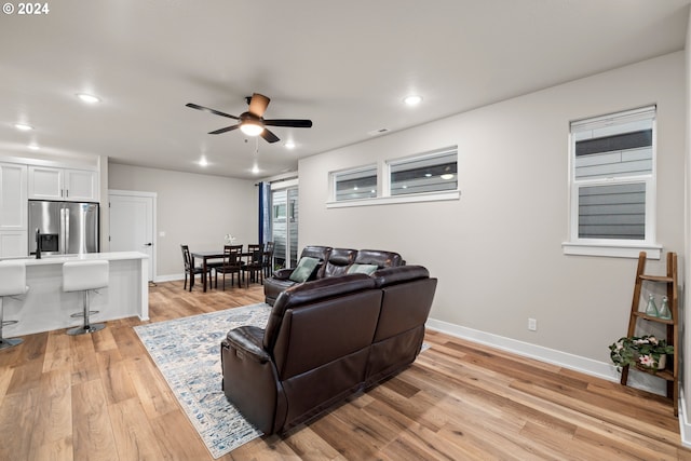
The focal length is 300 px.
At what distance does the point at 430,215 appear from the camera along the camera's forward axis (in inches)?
163

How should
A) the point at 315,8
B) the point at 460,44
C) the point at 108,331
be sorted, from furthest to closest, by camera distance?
the point at 108,331 > the point at 460,44 > the point at 315,8

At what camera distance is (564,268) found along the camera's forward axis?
3.02m

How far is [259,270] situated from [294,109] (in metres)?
4.46

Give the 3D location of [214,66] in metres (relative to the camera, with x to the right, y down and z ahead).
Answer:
(-1.20, -1.50, 2.73)

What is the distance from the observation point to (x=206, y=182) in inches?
324

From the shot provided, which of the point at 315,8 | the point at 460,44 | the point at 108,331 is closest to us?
the point at 315,8

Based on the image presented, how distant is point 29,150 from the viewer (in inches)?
224

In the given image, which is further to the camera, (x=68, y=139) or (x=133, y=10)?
(x=68, y=139)

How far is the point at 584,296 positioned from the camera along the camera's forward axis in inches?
114

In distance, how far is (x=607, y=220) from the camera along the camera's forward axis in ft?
9.48

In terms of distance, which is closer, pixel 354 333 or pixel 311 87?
pixel 354 333

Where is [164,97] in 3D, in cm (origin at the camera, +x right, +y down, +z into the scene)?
(-204, -150, 338)

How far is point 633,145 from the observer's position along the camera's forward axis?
2.79m

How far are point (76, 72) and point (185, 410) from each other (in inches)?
126

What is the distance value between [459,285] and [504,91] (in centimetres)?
230

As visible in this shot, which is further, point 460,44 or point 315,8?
point 460,44

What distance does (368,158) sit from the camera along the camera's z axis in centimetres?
502

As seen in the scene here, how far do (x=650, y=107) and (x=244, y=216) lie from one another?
28.1 ft

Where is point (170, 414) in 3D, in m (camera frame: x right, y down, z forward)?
(-1.28, 1.34, 2.19)

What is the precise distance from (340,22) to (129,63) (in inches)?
77.4

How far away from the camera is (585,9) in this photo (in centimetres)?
201

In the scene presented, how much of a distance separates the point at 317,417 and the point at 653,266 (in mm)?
3051
